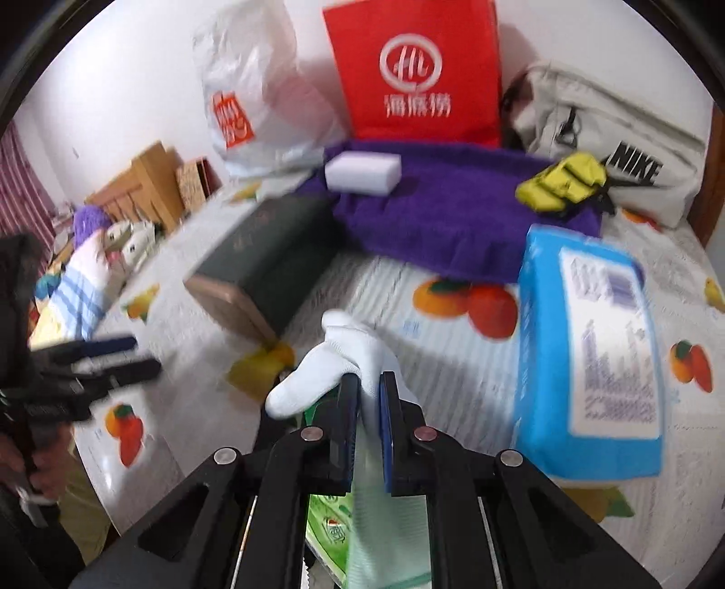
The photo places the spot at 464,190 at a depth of 300 mm.
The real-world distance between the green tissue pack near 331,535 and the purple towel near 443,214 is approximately 282 mm.
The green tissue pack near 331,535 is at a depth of 96 mm.
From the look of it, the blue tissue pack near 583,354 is 103 mm from the camera.
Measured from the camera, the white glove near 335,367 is 126 mm away.
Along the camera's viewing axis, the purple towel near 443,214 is 269 mm out.
